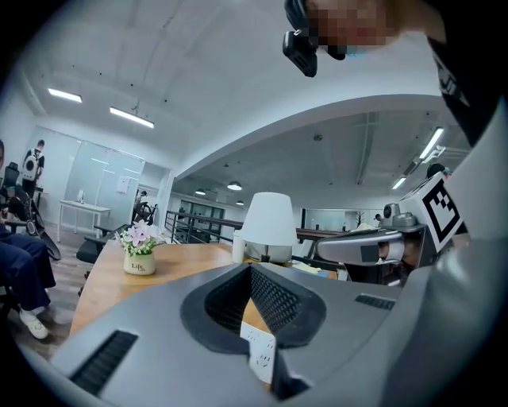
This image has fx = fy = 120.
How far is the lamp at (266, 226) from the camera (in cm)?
39.6
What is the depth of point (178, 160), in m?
3.45
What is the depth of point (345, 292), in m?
0.04
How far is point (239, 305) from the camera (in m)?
0.08
